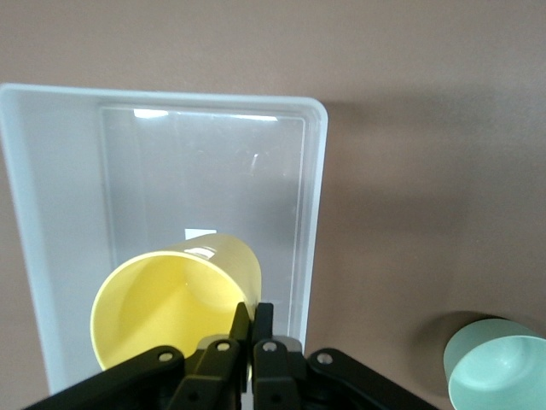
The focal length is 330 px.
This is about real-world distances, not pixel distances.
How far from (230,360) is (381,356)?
333 mm

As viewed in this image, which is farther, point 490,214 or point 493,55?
point 490,214

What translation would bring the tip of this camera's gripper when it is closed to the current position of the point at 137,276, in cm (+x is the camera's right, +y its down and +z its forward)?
(-6.6, -2.5, 1.8)

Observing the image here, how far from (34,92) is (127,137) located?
0.331 ft

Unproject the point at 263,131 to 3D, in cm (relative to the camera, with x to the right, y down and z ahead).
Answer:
(-1.2, -7.6, 32.5)

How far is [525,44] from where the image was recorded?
0.924 feet

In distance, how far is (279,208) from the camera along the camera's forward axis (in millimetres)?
347

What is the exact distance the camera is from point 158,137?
1.110ft

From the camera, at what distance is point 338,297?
0.37 metres

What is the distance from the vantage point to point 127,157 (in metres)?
0.35

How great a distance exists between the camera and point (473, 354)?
14.59 inches

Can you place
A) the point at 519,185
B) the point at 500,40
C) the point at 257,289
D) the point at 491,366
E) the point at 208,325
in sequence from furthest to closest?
the point at 491,366, the point at 519,185, the point at 500,40, the point at 208,325, the point at 257,289

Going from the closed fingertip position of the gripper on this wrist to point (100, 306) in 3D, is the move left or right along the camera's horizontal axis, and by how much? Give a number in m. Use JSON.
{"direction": "left", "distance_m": 0.072}

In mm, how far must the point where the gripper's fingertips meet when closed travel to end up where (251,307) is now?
23

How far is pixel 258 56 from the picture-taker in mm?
307

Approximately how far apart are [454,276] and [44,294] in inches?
15.83

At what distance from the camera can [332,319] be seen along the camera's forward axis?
0.38 metres

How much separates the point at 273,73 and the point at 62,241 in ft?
0.84

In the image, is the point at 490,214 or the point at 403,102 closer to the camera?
the point at 403,102

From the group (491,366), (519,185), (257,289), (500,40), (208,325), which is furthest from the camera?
(491,366)

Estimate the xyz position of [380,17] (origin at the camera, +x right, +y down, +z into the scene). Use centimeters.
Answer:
(9.1, -16.7, 28.7)

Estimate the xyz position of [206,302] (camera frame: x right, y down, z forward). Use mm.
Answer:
(-47, 64, 226)

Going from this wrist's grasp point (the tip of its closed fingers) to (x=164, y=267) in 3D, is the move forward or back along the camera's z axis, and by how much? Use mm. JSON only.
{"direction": "forward", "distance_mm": 42}

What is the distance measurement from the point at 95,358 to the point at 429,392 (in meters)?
0.40

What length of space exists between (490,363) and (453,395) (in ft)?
0.20

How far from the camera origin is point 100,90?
0.755ft

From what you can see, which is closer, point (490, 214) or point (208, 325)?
point (208, 325)
